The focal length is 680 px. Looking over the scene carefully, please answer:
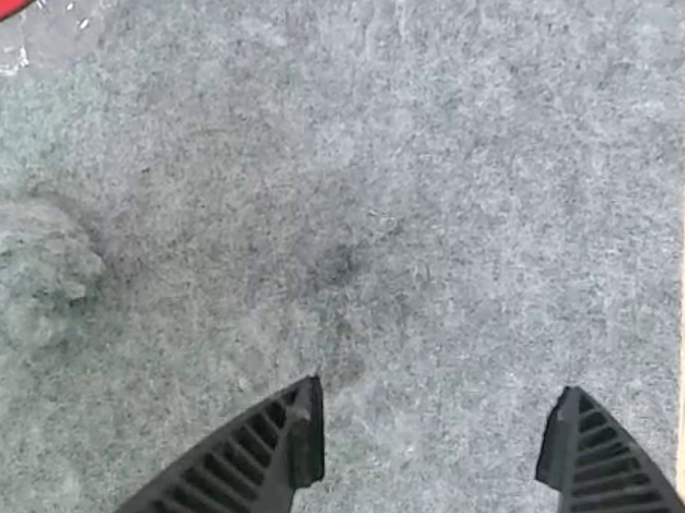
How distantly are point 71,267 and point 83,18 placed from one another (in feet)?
0.27

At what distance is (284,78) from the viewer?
227 millimetres

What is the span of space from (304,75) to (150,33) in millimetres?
55

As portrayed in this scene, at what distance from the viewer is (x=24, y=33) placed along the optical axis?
0.21 meters

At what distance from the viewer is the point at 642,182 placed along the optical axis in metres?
0.21

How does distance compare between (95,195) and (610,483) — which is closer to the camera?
(610,483)

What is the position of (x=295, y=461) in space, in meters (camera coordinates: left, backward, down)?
(0.008, -0.118, 0.036)

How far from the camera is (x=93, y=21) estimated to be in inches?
8.98

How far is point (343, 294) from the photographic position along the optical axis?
209 millimetres

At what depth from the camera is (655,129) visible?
0.21 m

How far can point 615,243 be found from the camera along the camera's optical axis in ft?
0.67

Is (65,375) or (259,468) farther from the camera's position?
(65,375)

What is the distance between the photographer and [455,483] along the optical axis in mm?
195

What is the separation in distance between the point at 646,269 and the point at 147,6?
0.18 metres

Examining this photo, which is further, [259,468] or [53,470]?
[53,470]

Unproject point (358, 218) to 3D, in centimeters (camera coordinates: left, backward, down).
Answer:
(-0.5, -21.4, -1.2)

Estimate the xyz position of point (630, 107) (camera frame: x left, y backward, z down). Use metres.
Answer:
(-0.090, -0.212, -0.047)

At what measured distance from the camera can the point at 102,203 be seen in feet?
0.74

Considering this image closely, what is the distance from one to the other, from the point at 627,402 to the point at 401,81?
0.400ft

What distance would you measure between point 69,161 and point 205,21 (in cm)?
6.4

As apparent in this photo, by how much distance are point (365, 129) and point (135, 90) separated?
0.08 meters
